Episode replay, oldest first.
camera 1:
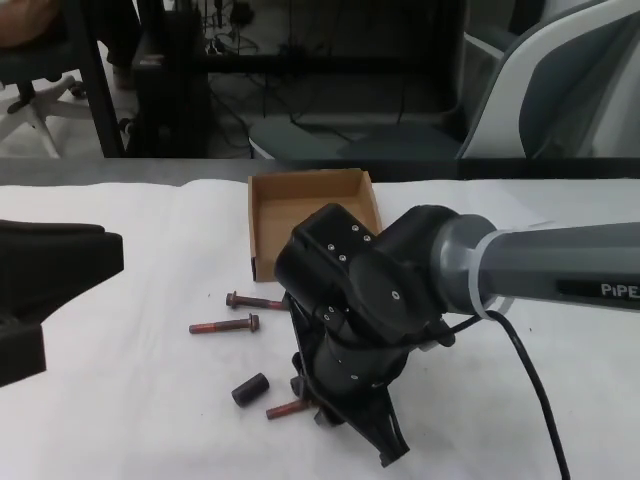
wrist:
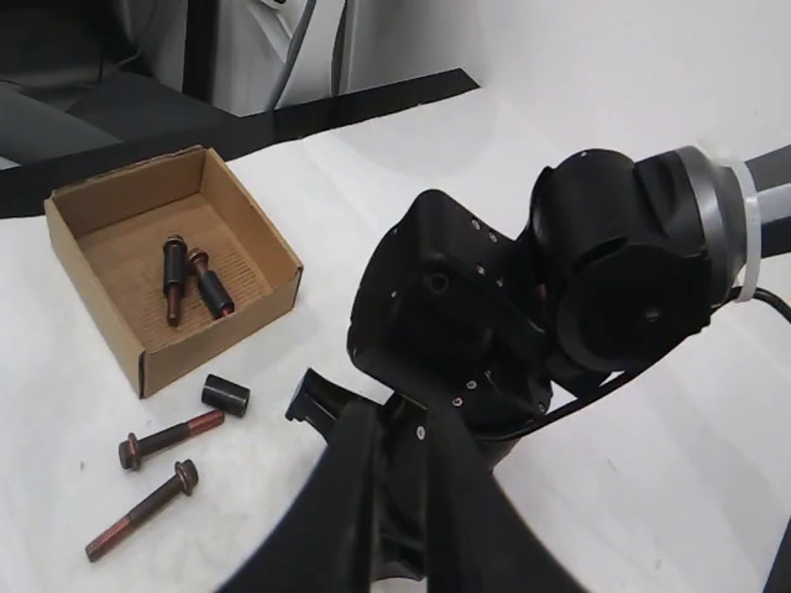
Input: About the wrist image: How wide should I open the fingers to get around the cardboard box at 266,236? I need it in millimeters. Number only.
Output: 148
